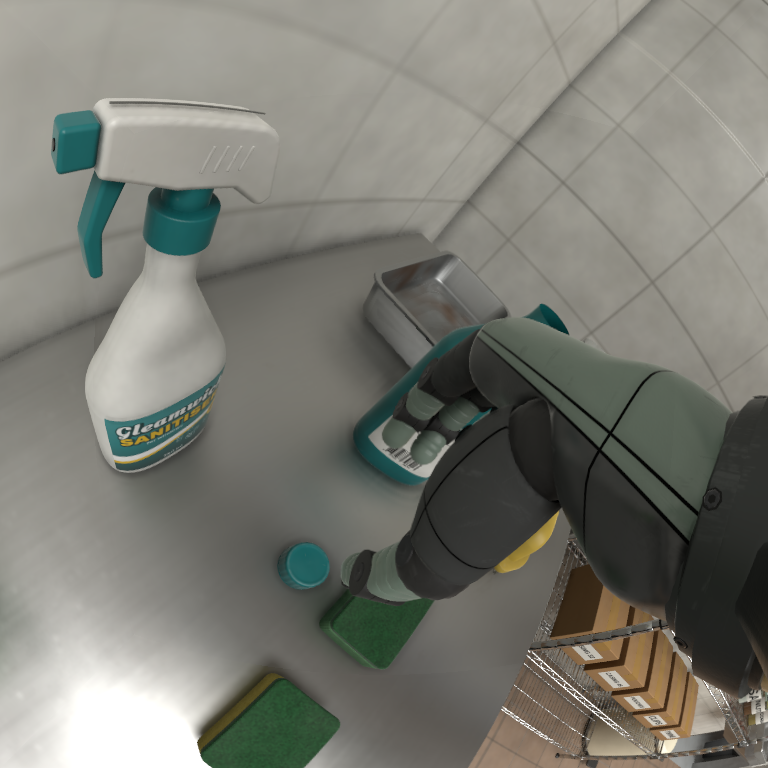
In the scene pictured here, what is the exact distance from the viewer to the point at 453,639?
31.4 centimetres

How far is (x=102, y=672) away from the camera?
151mm

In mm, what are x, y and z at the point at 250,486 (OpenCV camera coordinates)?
(-118, 90, 304)

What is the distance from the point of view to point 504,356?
0.382ft

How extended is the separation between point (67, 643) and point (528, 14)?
2.692ft

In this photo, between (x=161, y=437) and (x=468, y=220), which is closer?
(x=161, y=437)

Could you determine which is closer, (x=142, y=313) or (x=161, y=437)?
(x=142, y=313)

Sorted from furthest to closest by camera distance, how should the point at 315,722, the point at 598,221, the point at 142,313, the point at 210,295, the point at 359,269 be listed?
the point at 598,221 > the point at 359,269 > the point at 210,295 > the point at 315,722 > the point at 142,313

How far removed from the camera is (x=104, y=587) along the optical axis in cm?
18.9

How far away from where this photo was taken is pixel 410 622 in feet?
0.90

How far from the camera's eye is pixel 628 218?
63.1 centimetres

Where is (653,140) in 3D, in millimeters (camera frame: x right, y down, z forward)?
(573, -518, 517)

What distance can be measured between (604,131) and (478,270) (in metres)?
0.48

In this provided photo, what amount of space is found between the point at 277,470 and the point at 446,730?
0.32 meters

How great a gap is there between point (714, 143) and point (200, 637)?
1.11 metres

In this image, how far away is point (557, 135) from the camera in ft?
2.08

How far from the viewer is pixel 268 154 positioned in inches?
4.95

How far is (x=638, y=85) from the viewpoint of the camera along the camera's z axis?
472 mm

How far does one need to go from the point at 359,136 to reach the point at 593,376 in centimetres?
42.4

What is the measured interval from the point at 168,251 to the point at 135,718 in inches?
12.10

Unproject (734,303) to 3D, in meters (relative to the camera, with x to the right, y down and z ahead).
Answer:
(0.782, -0.180, 0.549)

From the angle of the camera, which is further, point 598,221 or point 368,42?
point 598,221

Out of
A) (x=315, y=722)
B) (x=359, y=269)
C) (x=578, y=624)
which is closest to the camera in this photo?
(x=315, y=722)
